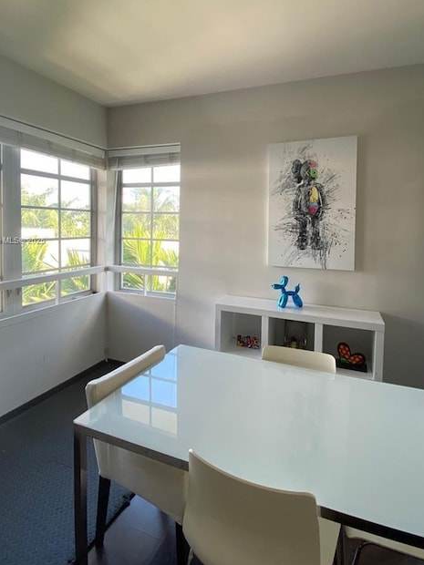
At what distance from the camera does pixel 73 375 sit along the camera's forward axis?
3.00m

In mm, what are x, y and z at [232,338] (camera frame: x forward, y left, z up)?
(2722, -178, -438)

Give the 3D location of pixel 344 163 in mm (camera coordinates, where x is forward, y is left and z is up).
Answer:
(2198, -964, 877)

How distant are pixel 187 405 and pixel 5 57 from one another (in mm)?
2490

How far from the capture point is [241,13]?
1472mm

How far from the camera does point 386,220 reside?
2.20 metres

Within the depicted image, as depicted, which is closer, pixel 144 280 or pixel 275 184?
pixel 275 184

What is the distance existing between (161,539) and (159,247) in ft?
6.82

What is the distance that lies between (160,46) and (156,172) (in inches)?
48.3

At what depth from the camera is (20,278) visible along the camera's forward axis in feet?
7.92

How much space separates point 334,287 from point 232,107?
5.47 ft

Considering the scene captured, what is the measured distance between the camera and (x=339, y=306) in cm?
241

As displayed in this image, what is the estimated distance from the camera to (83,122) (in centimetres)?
269

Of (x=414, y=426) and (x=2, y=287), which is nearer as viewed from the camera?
(x=414, y=426)

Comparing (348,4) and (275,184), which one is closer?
(348,4)

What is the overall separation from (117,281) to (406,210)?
2.64 metres

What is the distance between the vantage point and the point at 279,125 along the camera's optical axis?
2.36 metres

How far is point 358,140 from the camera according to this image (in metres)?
2.16

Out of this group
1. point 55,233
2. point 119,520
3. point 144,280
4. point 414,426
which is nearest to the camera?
point 414,426

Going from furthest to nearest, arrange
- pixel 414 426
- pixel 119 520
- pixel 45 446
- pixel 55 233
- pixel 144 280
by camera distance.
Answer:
pixel 144 280, pixel 55 233, pixel 45 446, pixel 119 520, pixel 414 426

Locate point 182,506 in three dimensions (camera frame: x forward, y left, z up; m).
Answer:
(1.27, 0.10, -0.79)

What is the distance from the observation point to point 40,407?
103 inches

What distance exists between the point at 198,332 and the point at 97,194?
167 centimetres
